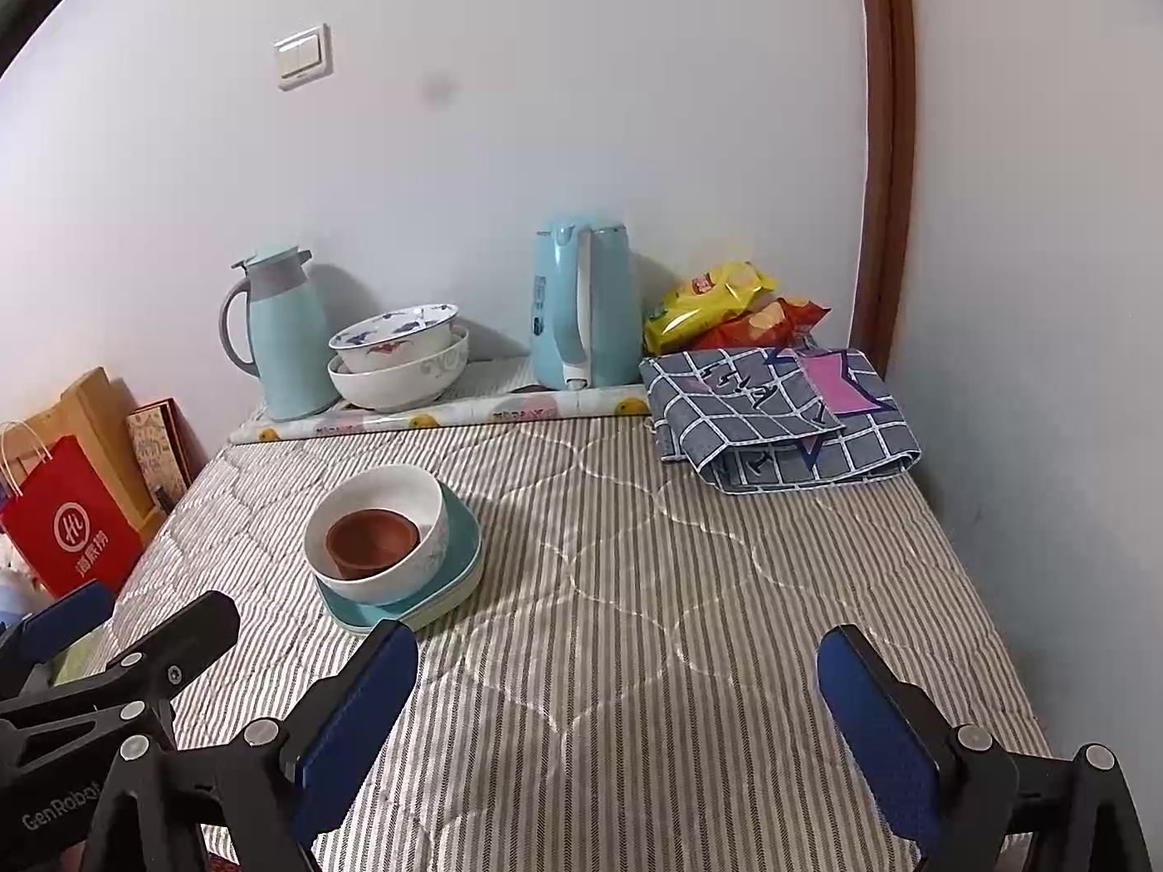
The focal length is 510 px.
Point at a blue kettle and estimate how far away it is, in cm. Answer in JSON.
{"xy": [588, 302], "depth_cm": 54.6}
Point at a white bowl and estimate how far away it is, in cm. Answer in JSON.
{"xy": [408, 490], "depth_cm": 39.1}
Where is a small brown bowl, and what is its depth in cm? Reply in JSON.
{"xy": [366, 542], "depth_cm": 35.6}
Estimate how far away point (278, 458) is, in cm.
56.1
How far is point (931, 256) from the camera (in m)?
0.536
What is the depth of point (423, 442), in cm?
56.5
